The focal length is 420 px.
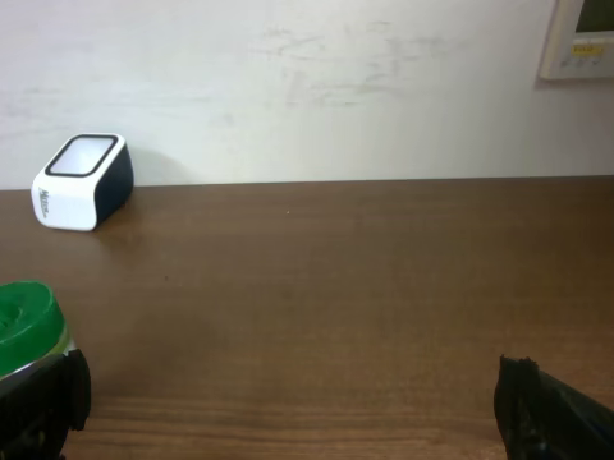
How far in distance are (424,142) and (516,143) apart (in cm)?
13.5

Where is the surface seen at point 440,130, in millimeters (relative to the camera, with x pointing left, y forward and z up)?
(-191, 609, 143)

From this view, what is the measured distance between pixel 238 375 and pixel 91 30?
0.484 meters

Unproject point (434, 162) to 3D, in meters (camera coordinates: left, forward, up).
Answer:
(-0.188, 0.632, 0.100)

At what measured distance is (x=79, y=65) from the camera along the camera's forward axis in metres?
0.540

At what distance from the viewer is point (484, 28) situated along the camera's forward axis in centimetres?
54.4

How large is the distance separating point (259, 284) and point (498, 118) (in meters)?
0.428

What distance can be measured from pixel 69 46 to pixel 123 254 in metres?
0.302

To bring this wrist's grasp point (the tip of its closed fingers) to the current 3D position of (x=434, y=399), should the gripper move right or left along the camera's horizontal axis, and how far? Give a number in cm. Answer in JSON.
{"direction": "right", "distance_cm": 9.5}

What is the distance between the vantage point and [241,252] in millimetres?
459

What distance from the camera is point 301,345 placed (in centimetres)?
33.8

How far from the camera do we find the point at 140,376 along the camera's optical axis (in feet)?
1.004

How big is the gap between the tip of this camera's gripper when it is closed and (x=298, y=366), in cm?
23.5

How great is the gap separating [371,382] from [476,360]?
86 mm

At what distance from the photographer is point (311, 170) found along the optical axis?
2.067 feet

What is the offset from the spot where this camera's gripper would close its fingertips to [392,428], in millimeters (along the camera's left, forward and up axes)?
(-61, 179, -95)

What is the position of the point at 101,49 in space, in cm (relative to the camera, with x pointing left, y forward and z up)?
(27.4, 53.2, 24.1)

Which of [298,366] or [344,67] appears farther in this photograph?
[344,67]

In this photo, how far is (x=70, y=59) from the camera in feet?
1.758

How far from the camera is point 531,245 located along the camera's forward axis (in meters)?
0.475

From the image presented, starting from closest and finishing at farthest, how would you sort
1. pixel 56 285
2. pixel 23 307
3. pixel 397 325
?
pixel 23 307 < pixel 397 325 < pixel 56 285

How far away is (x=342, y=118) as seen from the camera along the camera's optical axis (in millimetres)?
592

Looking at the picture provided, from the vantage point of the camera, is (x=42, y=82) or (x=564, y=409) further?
(x=42, y=82)

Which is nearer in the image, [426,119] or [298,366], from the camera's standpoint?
[298,366]

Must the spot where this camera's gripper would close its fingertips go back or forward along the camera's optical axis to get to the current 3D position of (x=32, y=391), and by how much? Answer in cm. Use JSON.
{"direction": "back", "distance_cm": 1.9}

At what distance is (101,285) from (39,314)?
0.170m

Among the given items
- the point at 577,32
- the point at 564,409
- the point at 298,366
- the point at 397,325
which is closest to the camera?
the point at 564,409
